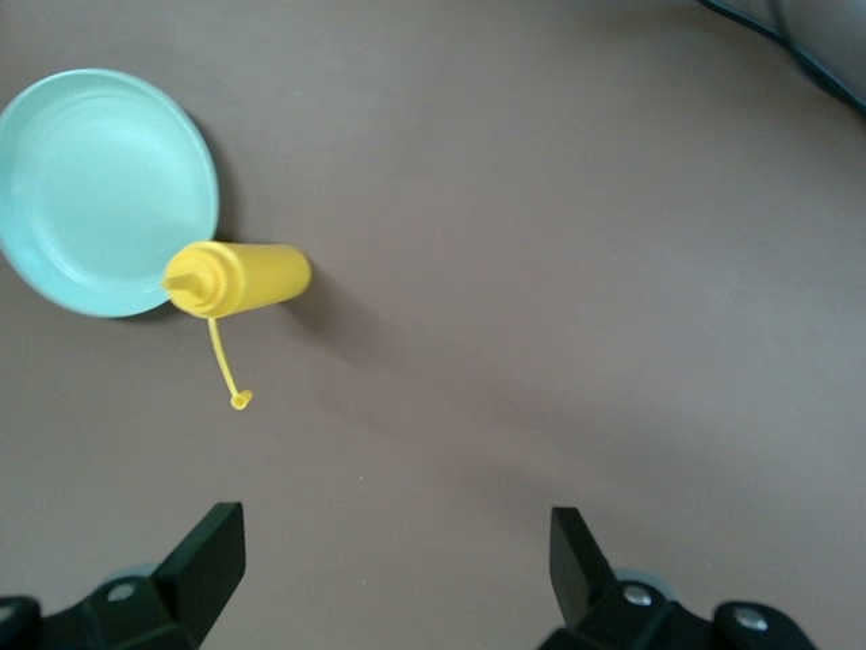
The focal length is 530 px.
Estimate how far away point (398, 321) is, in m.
0.450
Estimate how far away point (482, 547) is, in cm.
47.9
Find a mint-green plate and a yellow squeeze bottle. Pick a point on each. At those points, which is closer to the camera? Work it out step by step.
Mint-green plate: pixel (110, 188), depth ≈ 44.6 cm
Yellow squeeze bottle: pixel (214, 280), depth ≈ 30.6 cm
Compare the depths: 30.6 < 44.6
Closer: yellow squeeze bottle
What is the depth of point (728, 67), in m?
0.400
